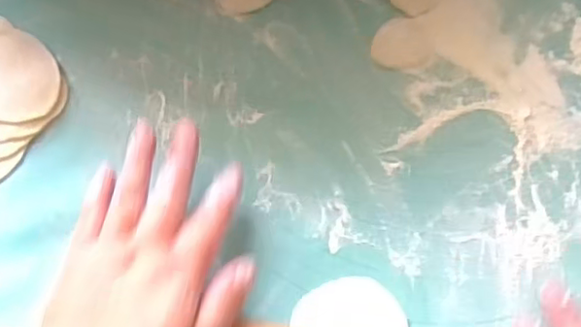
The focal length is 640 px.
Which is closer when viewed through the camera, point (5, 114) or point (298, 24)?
point (5, 114)

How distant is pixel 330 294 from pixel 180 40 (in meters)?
0.19

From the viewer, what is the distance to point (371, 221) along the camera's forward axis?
14.96 inches

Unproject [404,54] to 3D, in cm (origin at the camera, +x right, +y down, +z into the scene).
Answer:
(7.4, -7.0, 41.7)

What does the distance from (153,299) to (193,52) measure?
174mm

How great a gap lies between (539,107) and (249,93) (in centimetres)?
18.2

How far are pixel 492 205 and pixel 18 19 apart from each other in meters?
0.32

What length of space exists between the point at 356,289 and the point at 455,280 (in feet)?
0.19

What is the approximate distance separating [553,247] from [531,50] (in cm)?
12.9

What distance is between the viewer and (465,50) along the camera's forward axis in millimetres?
419

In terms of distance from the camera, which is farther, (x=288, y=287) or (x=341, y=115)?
(x=341, y=115)

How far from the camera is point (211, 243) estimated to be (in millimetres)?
327

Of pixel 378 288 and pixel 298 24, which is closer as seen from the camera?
pixel 378 288

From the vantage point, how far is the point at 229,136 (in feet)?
1.28

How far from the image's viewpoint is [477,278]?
37.3 cm

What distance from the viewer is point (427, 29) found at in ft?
1.38

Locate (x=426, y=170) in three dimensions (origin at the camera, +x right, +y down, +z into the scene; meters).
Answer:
(0.082, 0.004, 0.392)

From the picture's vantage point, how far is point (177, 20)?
1.366 ft

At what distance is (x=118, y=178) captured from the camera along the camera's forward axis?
347mm

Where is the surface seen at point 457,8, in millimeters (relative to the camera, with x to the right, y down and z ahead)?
(110, -103, 427)

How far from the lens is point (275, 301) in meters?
0.36
